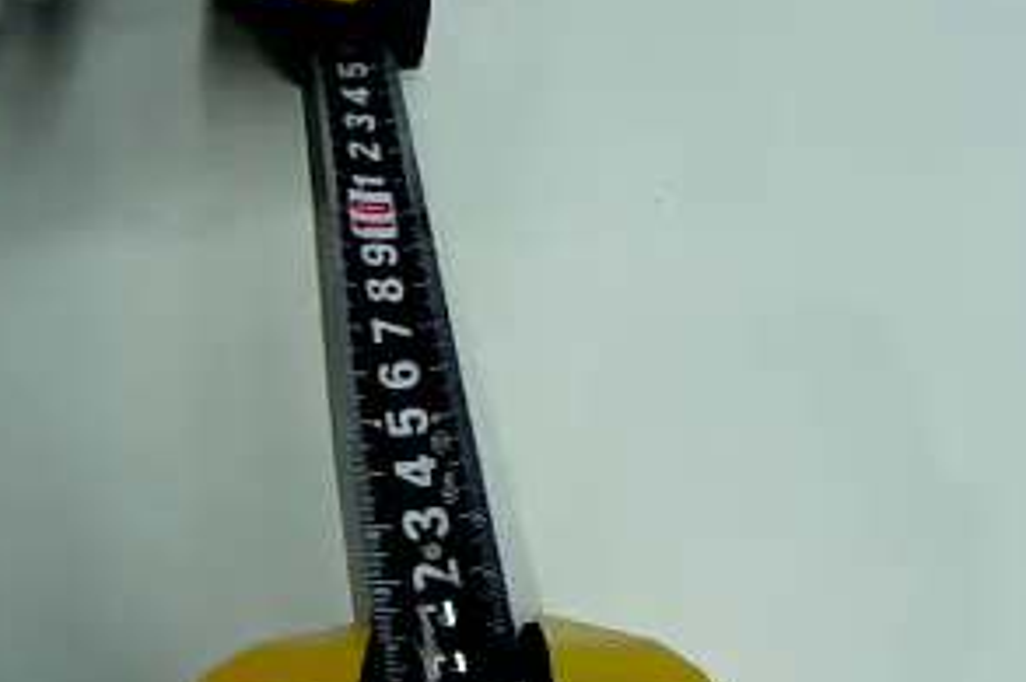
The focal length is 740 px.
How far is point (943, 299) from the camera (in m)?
0.156
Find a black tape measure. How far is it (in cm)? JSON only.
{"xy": [414, 494], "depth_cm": 12.5}
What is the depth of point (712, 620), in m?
0.123
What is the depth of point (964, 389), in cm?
14.3
